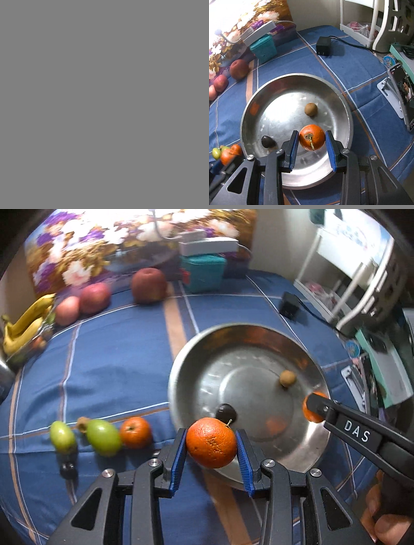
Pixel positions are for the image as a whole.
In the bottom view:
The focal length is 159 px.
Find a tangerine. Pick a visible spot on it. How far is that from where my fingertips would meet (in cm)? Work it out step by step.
Where the fingertips would meet: at (209, 432), depth ≈ 13.1 cm
Tangerine: at (211, 445), depth ≈ 9.3 cm
Ahead = object depth - fingertip depth = 9.3 - 13.1 = -3.8 cm
Right of the fingertips ≈ 0.1 cm
Down from the fingertips ≈ -0.1 cm
Straight-line distance = √(ahead² + right² + down²) = √((-3.8)² + 0.1² + (-0.1)²) = 3.8 cm
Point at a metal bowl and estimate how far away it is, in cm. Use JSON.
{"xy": [181, 364], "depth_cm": 18.0}
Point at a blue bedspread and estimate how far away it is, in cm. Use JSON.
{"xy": [103, 353], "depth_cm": 20.7}
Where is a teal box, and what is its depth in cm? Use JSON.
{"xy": [203, 272], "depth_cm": 24.8}
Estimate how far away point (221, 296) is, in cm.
29.4
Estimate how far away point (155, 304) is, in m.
0.261
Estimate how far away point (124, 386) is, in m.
0.190
